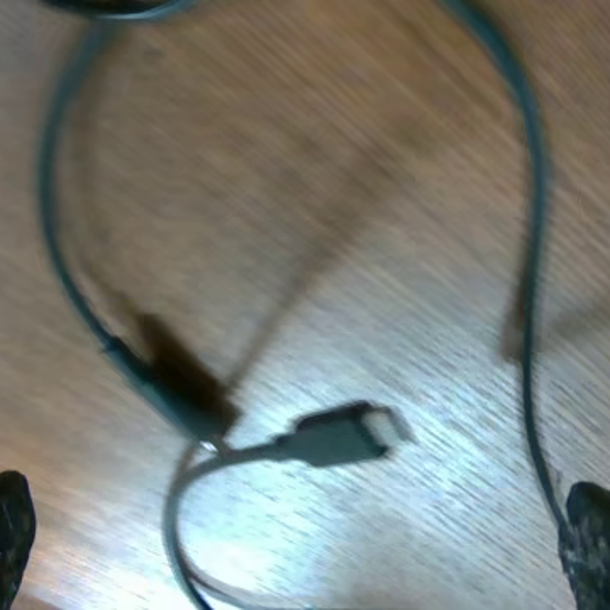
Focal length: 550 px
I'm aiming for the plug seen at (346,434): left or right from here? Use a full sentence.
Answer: The plug seen at (346,434) is positioned to the gripper's right.
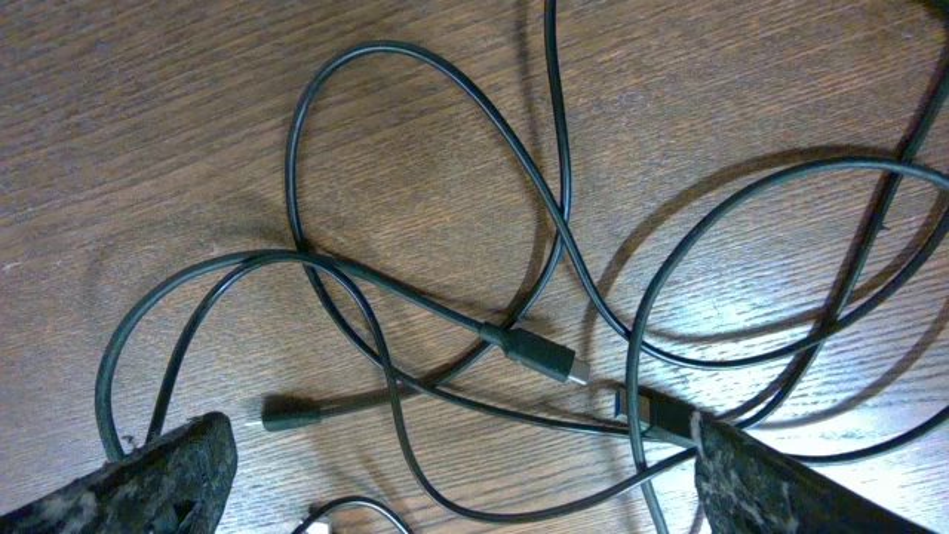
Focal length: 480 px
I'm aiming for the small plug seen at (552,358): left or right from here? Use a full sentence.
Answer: The small plug seen at (552,358) is positioned to the gripper's right.
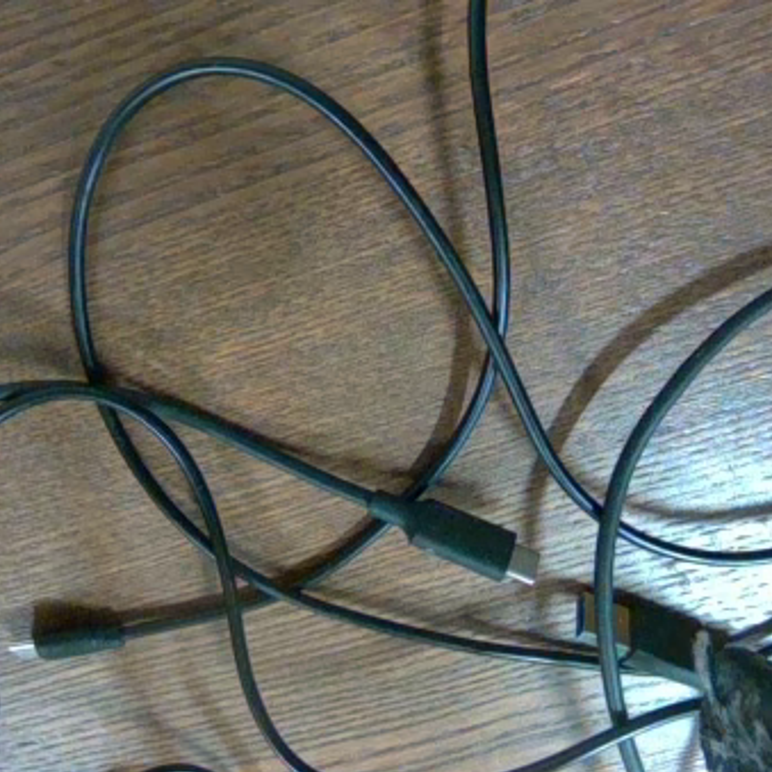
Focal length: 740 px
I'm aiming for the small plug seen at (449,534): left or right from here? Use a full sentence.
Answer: The small plug seen at (449,534) is positioned to the gripper's right.
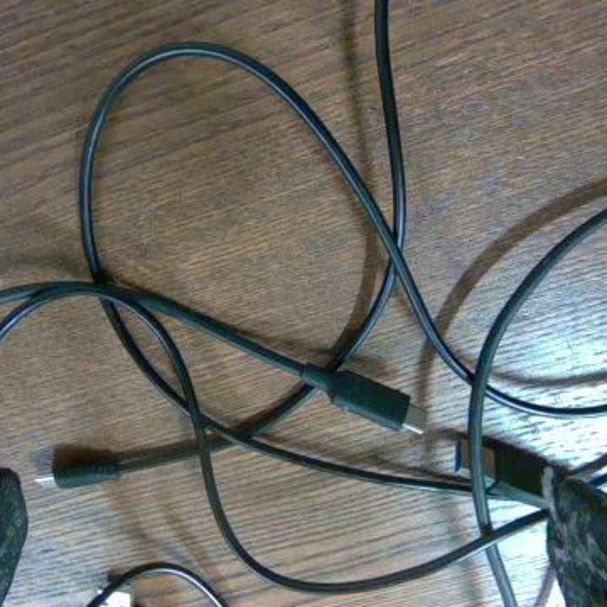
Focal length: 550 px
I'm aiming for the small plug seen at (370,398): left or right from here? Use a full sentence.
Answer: The small plug seen at (370,398) is positioned to the gripper's right.
